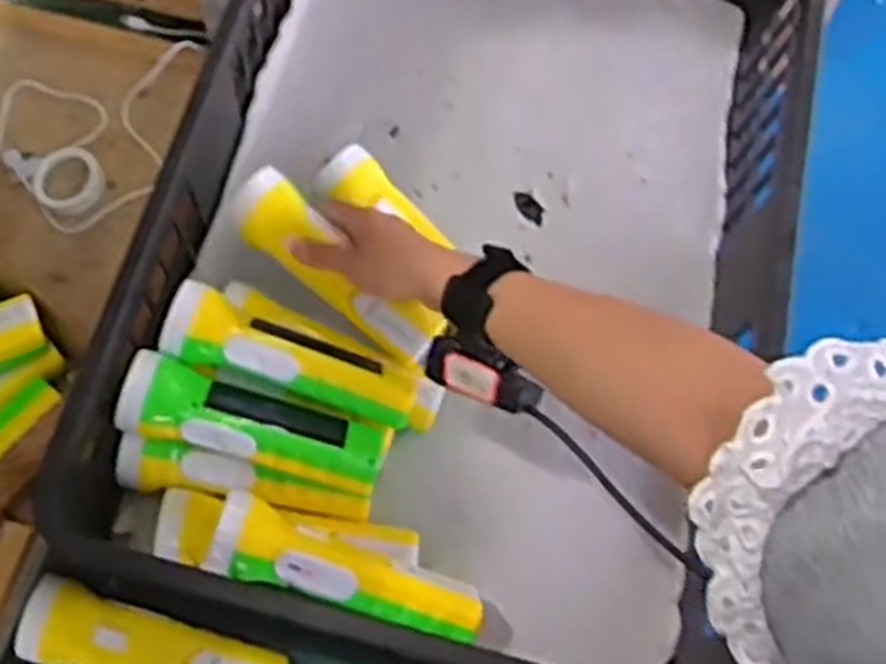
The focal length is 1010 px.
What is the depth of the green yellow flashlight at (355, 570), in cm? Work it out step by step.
Endpoints: (213, 530), (484, 607)
True size ≈ 16.9 cm
Apparent size = √((484 − 213)² + (607 − 530)²) = 282 px
Depth = focal length × true size / apparent size = 1010 × 16.9 / 282 = 60.5 cm
